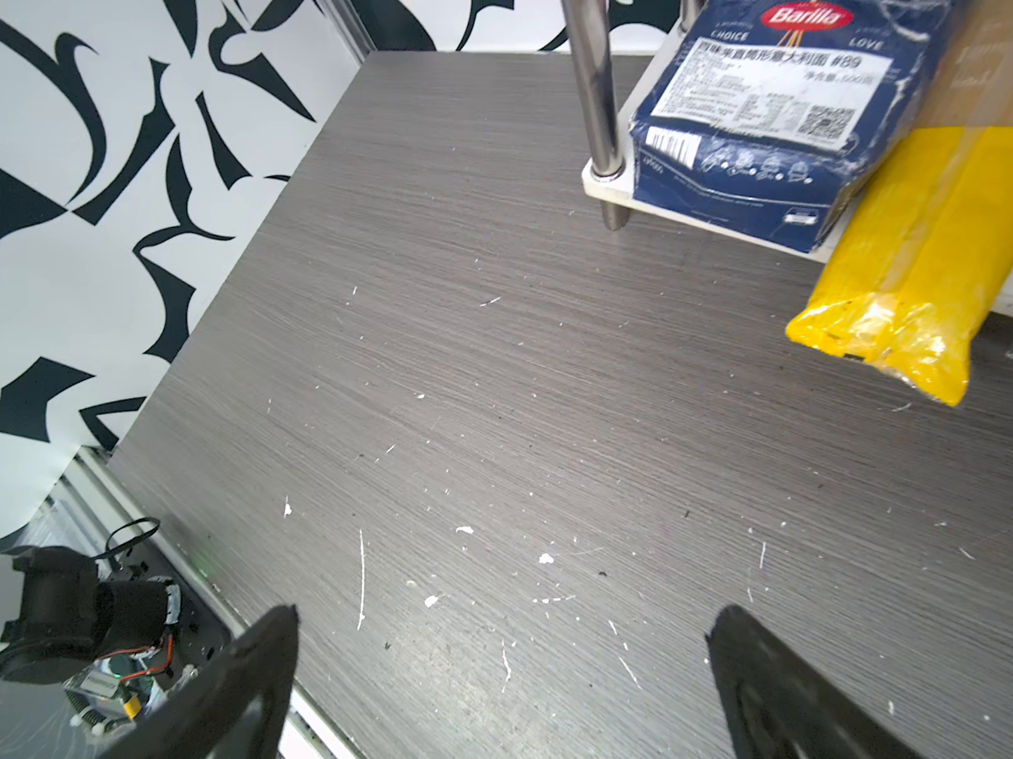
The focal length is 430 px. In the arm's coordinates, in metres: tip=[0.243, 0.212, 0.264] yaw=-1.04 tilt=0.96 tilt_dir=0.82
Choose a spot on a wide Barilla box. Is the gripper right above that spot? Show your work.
Wide Barilla box: pixel (769, 119)
Where the gripper would land: (633, 603)
Error right in the image ≈ 0.128 m
Error up in the image ≈ 0.250 m
Image right, in the arm's axes = (cos(yaw), sin(yaw)) = (cos(-1.04), sin(-1.04)) = (0.506, -0.862)
Image up, in the arm's axes = (-sin(yaw), cos(yaw)) = (0.862, 0.506)
Move = error right · image right + error up · image up = 0.128 · (0.506, -0.862) + 0.250 · (0.862, 0.506) = (0.280, 0.016) m
Goal = tip + move = (0.243, 0.212) + (0.280, 0.016) = (0.523, 0.228) m
Distance to move = √(0.280² + 0.016²) = 0.280 m
Lined up (within 0.02 m)? 0.280 ≥ 0.02, so no
